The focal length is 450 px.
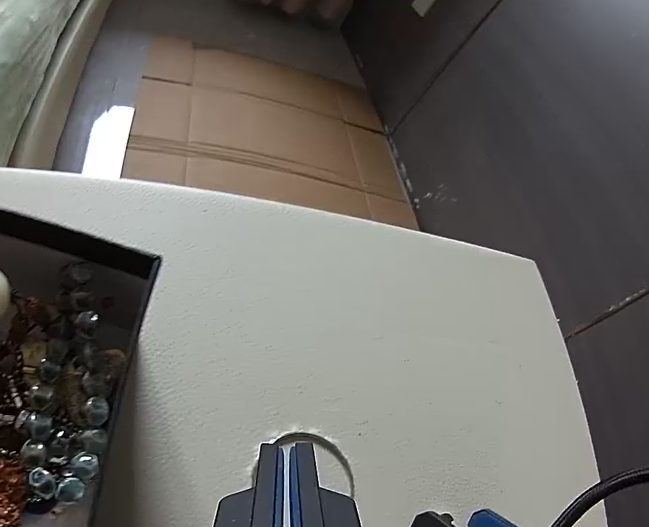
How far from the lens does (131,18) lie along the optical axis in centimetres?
108.5

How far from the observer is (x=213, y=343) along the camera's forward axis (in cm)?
19.6

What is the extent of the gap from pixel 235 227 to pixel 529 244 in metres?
0.69

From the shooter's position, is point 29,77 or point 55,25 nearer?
point 29,77

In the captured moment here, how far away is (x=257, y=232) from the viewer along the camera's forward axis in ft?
0.80

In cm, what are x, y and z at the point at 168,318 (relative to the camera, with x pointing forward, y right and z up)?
(19.2, -7.0, -2.4)

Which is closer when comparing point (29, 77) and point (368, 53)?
point (29, 77)

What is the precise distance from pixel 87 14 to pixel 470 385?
30.92 inches

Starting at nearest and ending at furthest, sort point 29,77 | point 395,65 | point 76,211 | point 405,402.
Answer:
point 76,211
point 405,402
point 29,77
point 395,65

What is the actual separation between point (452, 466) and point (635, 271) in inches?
21.87

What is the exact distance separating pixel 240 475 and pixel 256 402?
0.03 m

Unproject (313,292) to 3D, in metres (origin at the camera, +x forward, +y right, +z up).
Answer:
(0.239, -0.006, -0.015)

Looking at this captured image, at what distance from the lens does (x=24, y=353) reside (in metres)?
0.13

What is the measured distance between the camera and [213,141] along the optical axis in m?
0.92

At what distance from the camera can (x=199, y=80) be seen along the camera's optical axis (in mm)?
1031

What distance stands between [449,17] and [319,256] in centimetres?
107.6

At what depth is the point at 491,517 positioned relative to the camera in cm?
19.1

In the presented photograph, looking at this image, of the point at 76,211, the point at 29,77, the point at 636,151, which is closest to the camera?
the point at 76,211

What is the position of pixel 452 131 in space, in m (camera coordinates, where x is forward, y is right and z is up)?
(1.006, 0.305, 0.323)

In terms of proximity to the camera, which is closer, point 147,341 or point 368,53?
point 147,341

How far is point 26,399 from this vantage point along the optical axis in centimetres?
11.9

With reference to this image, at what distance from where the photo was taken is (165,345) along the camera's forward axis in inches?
7.27

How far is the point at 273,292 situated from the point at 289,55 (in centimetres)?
126.1
